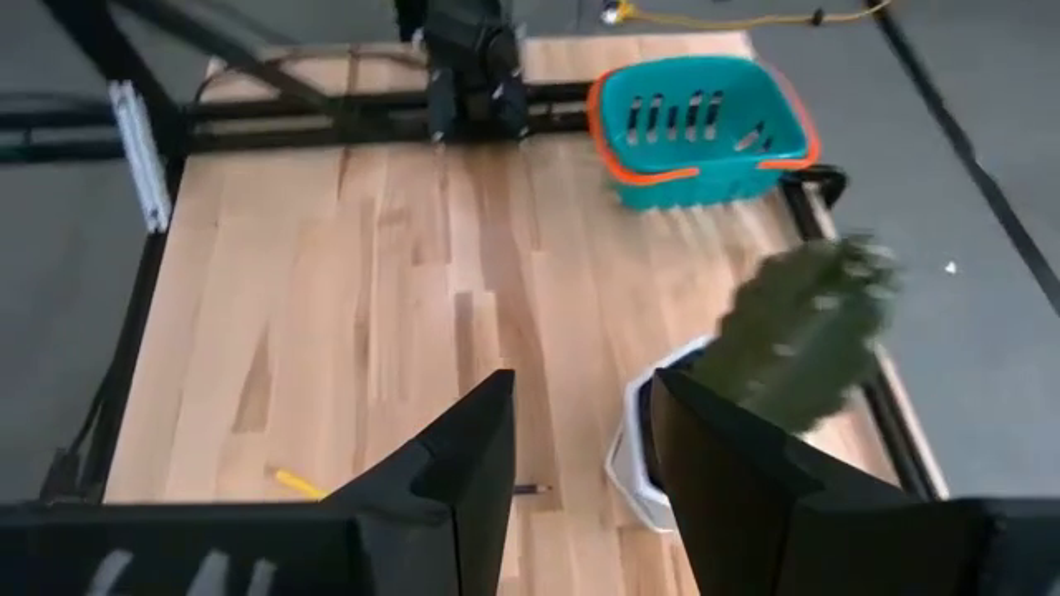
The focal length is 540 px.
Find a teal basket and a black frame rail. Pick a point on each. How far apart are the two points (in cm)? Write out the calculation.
Teal basket: pixel (701, 129), depth ≈ 70.9 cm
Black frame rail: pixel (366, 116), depth ≈ 66.2 cm
Gap in the image plane ≈ 42.7 cm
Depth gap = 70.9 − 66.2 = 4.7 cm
Straight-line distance = √(gap in the image plane² + depth gap²) = √(42.7² + 4.7²) = 43.0 cm
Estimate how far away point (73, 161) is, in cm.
63.9
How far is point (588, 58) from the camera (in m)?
0.770
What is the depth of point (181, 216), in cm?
61.5
